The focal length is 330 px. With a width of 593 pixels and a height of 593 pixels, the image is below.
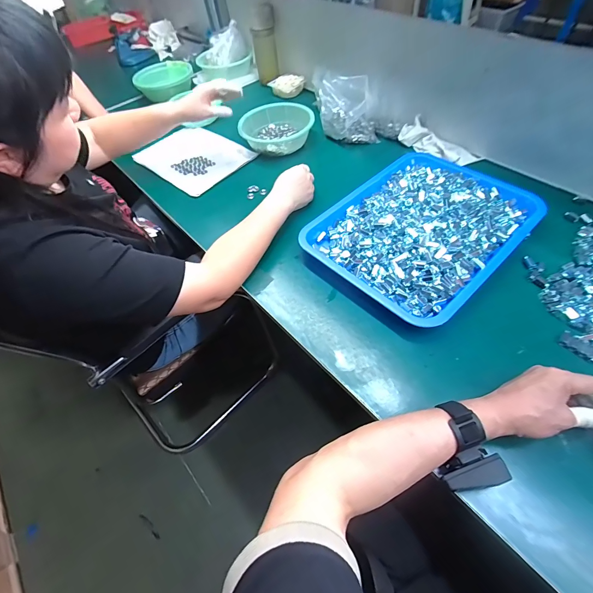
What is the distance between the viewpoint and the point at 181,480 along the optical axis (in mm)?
1098

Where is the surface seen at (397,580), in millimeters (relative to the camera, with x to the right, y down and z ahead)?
(128, 360, 419)

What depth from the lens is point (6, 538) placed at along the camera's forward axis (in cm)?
101.4

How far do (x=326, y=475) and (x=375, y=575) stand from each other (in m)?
0.195

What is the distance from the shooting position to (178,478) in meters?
1.101

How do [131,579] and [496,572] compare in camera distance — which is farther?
[131,579]

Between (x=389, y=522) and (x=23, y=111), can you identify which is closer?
(x=23, y=111)

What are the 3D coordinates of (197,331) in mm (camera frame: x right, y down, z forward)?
(-250, 89, 833)

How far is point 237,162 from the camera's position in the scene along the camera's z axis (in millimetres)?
828

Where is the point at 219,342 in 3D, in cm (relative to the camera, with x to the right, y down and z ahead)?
(-27.4, 16.3, 117.7)

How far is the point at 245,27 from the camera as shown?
3.398 feet

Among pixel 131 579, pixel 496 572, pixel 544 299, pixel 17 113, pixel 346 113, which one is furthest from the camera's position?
pixel 131 579

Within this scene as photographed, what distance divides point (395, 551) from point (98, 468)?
3.399 ft

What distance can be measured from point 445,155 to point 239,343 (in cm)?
85.6

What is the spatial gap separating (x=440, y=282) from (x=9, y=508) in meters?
1.481

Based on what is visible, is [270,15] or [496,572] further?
[270,15]

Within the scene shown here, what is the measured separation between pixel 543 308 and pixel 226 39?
3.728ft

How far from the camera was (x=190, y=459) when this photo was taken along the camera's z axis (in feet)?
3.702

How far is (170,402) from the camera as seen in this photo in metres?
1.164

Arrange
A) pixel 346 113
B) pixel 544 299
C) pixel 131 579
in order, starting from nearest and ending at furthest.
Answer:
pixel 544 299 < pixel 346 113 < pixel 131 579

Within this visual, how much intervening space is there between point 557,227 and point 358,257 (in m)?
0.394

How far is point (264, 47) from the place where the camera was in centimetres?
100.9

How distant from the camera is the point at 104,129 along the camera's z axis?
729 millimetres
